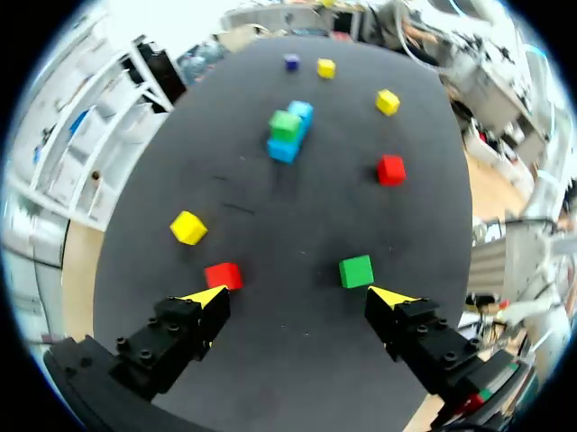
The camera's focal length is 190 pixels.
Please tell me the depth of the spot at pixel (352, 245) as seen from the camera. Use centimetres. 22.2 centimetres.
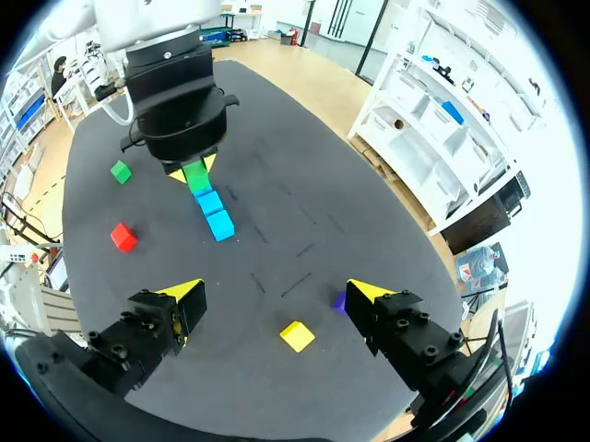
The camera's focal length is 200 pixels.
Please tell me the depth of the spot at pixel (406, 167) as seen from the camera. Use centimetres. 129.4 centimetres.
